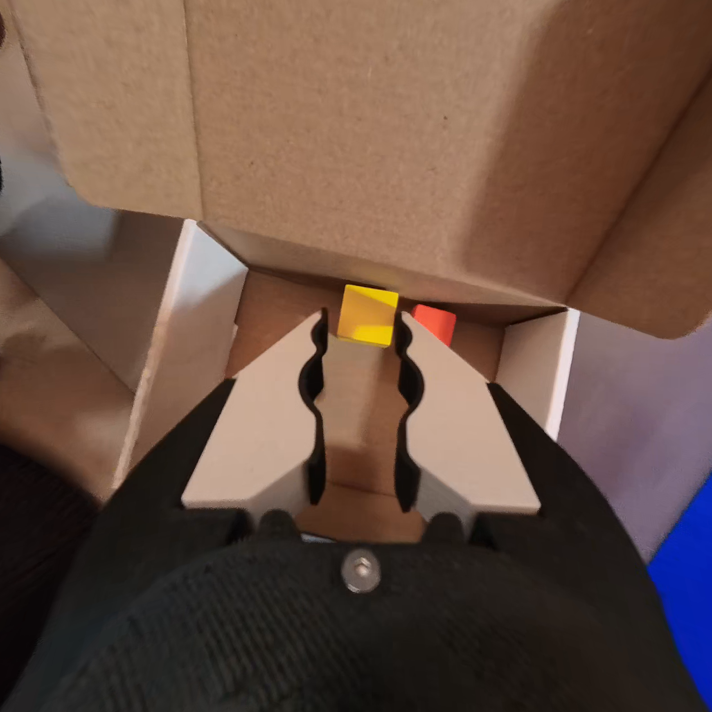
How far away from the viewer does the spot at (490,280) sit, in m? Approx. 0.121 m.
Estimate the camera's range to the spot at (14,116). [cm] Approx. 18.1 cm.
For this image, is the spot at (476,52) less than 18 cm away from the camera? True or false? True.
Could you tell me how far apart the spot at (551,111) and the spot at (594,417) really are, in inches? Approx. 6.1 in.
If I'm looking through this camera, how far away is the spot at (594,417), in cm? Approx. 17.8 cm.
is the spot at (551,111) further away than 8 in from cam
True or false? False.
